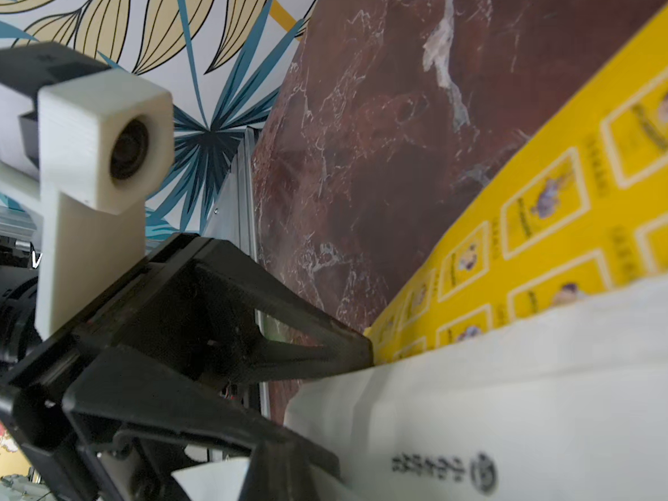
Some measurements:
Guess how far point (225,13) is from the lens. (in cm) It's 42.9 cm away.
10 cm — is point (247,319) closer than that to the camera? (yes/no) no
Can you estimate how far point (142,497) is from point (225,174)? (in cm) They're about 52.4 cm apart.
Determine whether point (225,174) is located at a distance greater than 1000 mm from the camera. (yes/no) no
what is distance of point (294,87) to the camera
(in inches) It's about 15.7 in away.
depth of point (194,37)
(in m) It's 0.438 m away.
